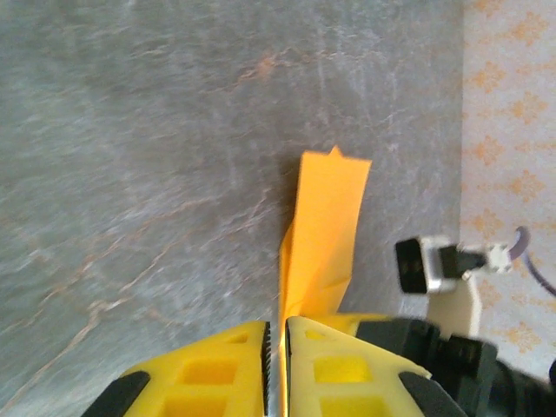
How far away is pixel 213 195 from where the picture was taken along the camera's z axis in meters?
0.169

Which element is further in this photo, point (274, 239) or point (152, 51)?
point (274, 239)

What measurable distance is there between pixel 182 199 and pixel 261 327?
88mm

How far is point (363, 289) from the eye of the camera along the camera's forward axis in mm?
310

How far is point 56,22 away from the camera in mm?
114

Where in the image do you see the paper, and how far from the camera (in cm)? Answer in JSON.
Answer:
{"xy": [328, 217], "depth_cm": 24.6}

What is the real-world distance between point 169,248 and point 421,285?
0.588ft

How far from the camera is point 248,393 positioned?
0.198ft

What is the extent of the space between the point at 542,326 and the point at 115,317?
75.2 centimetres

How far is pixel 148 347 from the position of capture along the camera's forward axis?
0.144 metres

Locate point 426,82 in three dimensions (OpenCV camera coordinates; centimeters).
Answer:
(20.0, -16.7, 44.4)

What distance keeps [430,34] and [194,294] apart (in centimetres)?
47.0

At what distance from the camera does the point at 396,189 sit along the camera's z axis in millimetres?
367

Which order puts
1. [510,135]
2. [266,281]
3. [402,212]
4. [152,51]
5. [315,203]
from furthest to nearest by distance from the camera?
[510,135] → [402,212] → [315,203] → [266,281] → [152,51]

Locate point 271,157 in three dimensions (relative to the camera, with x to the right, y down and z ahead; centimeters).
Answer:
(-0.1, -3.1, 20.3)

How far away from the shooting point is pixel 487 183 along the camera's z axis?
0.654 m

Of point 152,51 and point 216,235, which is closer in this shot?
point 152,51

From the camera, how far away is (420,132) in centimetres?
42.7
